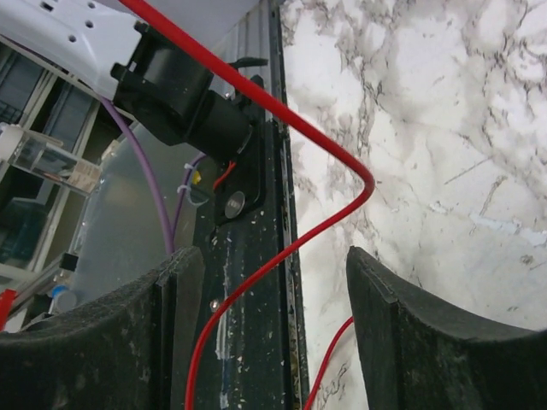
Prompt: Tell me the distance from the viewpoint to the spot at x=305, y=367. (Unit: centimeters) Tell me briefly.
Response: In this image, the depth of the spot at x=305, y=367 is roughly 25.0 cm.

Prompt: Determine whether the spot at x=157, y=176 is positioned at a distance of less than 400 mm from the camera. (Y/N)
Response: N

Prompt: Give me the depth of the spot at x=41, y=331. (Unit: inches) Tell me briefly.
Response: Relative to the camera, the spot at x=41, y=331 sits at a depth of 2.6 in.

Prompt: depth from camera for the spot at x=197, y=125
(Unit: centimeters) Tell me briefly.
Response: The range from the camera to the spot at x=197, y=125 is 37.1 cm.

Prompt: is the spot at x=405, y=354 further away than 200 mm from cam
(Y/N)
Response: N

